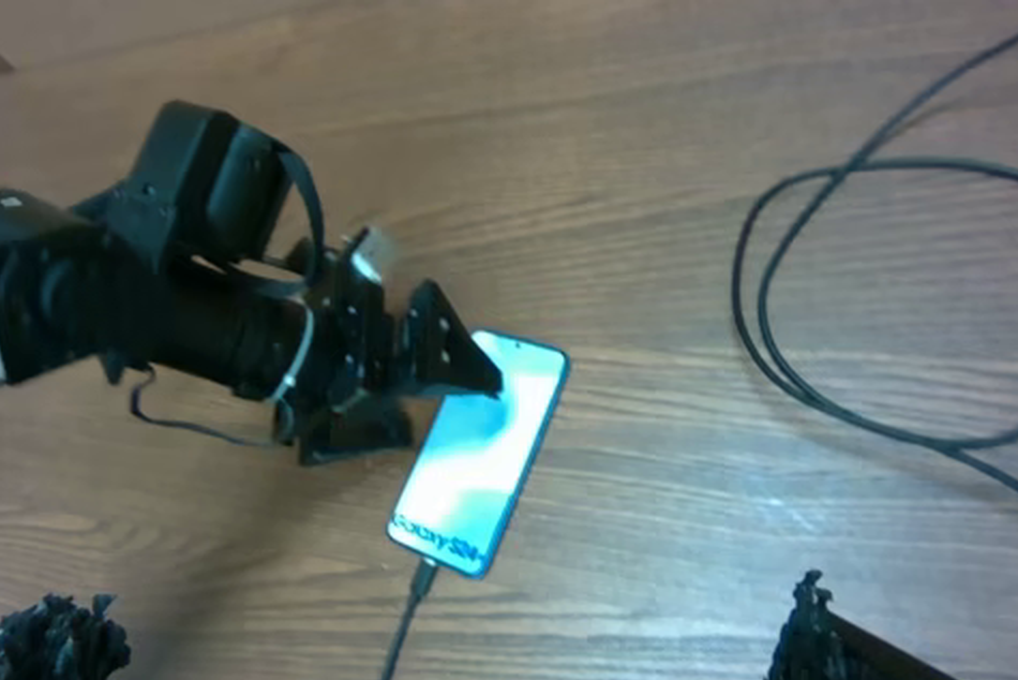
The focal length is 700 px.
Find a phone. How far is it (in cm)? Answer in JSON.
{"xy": [453, 511], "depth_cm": 45.7}
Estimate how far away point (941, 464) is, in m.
0.368
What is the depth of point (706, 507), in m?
0.405
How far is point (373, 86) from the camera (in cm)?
63.9
